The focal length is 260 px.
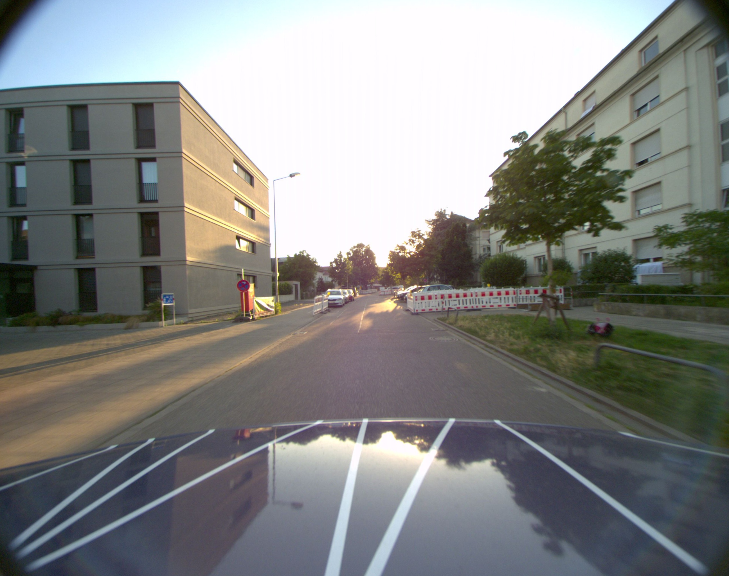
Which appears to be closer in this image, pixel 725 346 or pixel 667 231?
pixel 725 346

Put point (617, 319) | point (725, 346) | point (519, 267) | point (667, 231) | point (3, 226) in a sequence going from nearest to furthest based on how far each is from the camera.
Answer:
point (725, 346) < point (617, 319) < point (667, 231) < point (3, 226) < point (519, 267)

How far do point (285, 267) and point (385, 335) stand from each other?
40867 millimetres

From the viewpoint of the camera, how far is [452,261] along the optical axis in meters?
35.6

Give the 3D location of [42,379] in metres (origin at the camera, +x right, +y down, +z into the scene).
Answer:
(-6.60, 1.81, 5.22)

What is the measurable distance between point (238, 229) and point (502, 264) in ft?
76.1

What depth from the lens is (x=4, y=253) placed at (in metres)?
13.7

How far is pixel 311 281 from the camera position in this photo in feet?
155

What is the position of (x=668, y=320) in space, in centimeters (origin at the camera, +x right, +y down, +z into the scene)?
(972, 94, 823)

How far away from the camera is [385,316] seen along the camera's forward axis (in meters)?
13.9

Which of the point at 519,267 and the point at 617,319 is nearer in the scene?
the point at 617,319

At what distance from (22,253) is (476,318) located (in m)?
23.7

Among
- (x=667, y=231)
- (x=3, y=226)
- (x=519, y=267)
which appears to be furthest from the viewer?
(x=519, y=267)

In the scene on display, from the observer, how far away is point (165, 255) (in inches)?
539

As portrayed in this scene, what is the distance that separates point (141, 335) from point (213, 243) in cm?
756

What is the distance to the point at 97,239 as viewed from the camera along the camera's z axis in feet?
44.9

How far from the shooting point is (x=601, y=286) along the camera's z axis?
1317 cm

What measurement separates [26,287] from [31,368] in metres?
15.7

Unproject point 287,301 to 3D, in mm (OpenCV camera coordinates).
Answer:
(-9325, 1310, 30535)

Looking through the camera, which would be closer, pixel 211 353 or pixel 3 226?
pixel 211 353

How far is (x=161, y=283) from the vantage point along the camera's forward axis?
1367 cm

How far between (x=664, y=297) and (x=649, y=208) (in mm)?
11022

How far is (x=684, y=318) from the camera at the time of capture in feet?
25.6
